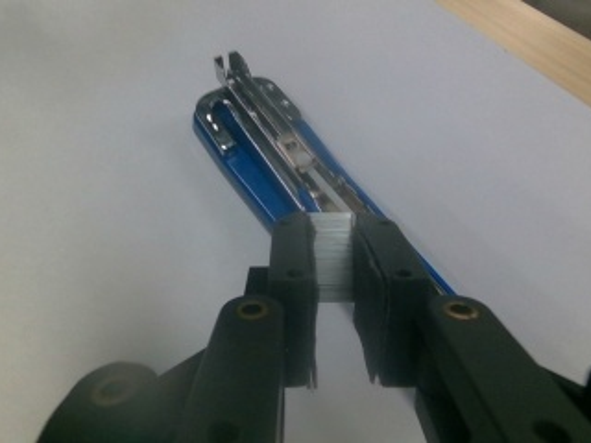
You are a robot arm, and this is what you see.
Q1. Is it the case that pixel (241, 37) is closer to the camera than pixel (174, 106)?
a. Yes
b. No
A1. b

Q2. Pixel (283, 191) and pixel (357, 74): distance?
a. 1.3 in
b. 2.5 in
c. 4.9 in
d. 0.7 in
A2. c

Q3. Please report the distance between the lens and pixel (305, 307).
a. 0.6 in
b. 1.4 in
c. 2.9 in
A3. c

Q4. how far apart pixel (174, 106) and pixel (185, 71)
a. 6.7 in
b. 1.4 in
c. 0.7 in
d. 3.1 in
A4. b

Q5. what depth is pixel (434, 131) at
a. 9.8 in
b. 23.4 in
c. 15.1 in
A5. a

